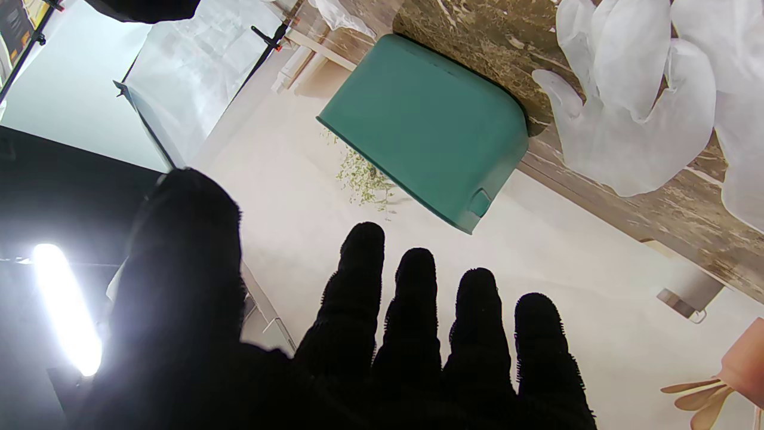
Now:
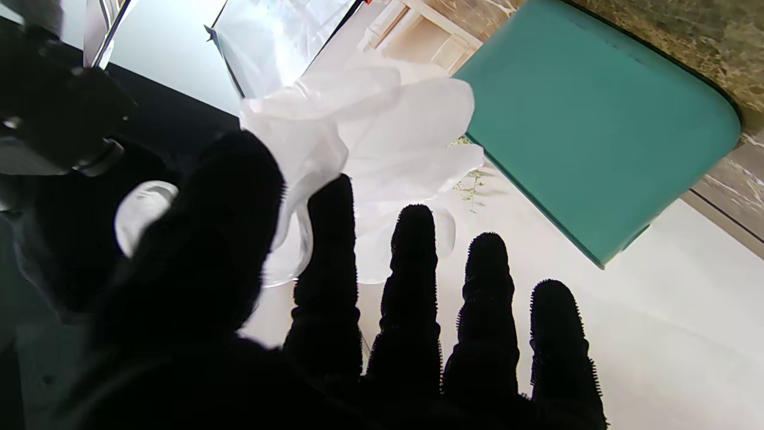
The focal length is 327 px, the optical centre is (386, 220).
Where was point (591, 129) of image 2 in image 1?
[429, 125]
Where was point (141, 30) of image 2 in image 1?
[40, 92]
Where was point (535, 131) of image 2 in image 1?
[393, 131]
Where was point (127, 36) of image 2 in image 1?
[23, 97]
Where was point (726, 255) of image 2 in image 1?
[575, 218]
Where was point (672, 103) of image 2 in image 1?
[475, 99]
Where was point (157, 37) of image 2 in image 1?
[60, 96]
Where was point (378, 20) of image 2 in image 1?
[288, 64]
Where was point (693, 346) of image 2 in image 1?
[566, 295]
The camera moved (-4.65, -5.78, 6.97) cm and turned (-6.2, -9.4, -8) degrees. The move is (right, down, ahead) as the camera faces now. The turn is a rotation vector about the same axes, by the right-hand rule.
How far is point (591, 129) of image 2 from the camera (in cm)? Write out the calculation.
Same point in image 1: (429, 125)
Lens distortion: small
With the camera's turn undone = (429, 125) rotated by (6.2, 9.4, 8) degrees = (505, 92)
Shift in x = 505 - 591 = -86 px
Pixels from centre = 505 - 386 = 119 px
Depth = (focal length × move right - pixels from centre × move ahead) / shift = (327 × (-4.65) - 119 × 6.97) / (-86) = (-1520.55 - 829.43) / (-86) = -2349.98 / (-86) = 27.3 cm
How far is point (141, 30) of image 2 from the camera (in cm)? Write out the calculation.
Same point in image 1: (40, 92)
Lens distortion: too large to triangulate
Estimated depth ≈ 244.9 cm
